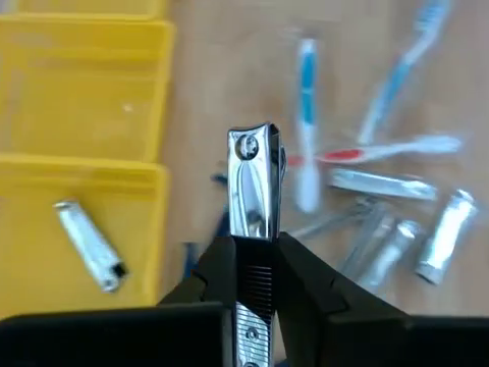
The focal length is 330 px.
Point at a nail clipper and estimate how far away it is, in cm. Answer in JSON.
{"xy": [91, 245], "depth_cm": 24.2}
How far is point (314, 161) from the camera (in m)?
0.262
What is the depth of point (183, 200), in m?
0.260
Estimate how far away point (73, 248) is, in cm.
25.0
